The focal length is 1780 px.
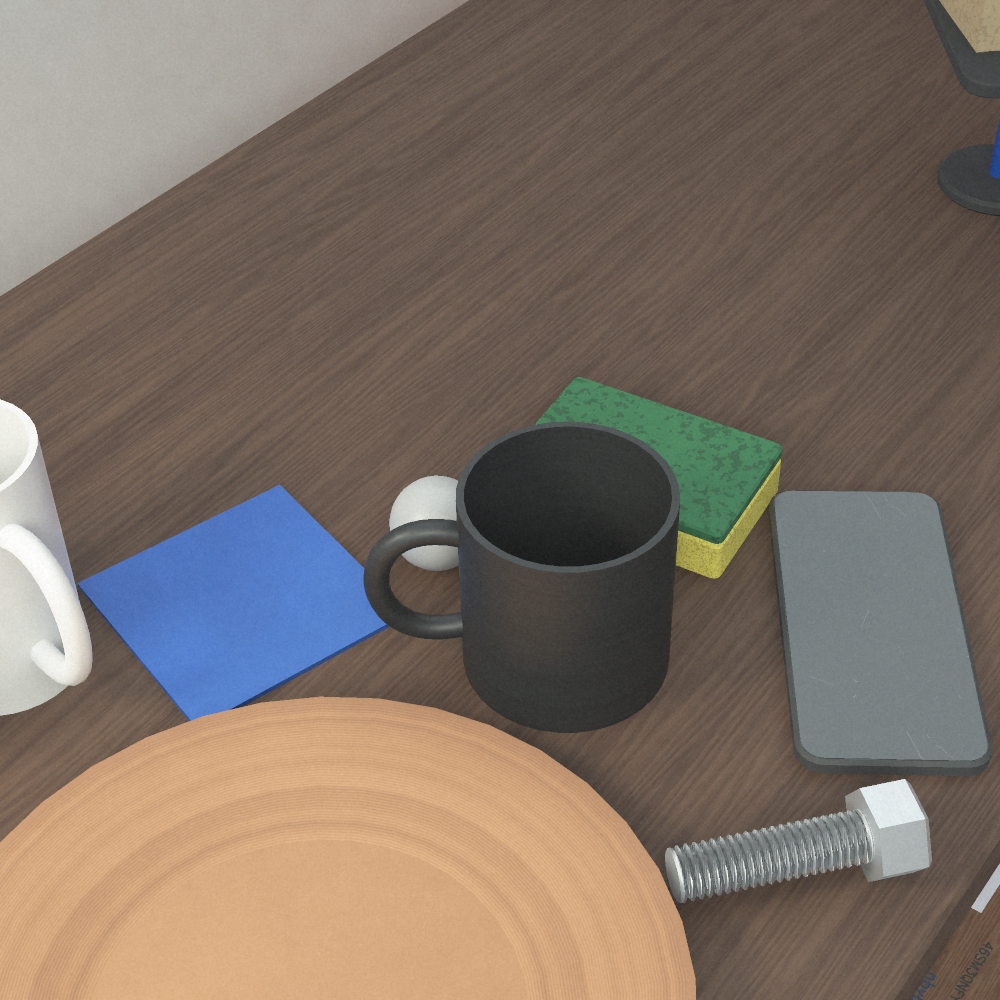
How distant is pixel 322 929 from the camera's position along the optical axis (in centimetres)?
61.7

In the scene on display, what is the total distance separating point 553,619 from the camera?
644mm

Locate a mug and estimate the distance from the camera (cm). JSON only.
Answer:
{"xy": [20, 596], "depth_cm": 66.4}

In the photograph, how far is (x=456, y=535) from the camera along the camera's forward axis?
0.662 m

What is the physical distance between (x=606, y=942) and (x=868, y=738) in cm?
13.8

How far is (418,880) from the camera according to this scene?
2.073 feet

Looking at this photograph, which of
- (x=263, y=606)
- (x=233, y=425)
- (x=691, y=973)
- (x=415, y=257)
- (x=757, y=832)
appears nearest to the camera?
(x=691, y=973)

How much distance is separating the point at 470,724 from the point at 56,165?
22.19 inches

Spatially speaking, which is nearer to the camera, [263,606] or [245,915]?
[245,915]

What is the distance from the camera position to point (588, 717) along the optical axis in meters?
0.681

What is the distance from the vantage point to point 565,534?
2.377ft

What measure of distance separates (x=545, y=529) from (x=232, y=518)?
145 millimetres

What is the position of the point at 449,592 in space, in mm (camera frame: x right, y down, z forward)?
(-21, 39, 743)

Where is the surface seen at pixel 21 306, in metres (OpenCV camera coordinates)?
(-0.242, -0.098, 0.898)

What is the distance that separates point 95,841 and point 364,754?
0.101 metres

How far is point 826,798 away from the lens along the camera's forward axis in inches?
26.00

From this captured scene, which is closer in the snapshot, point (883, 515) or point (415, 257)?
point (883, 515)

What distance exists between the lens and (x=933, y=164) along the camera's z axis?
3.219ft
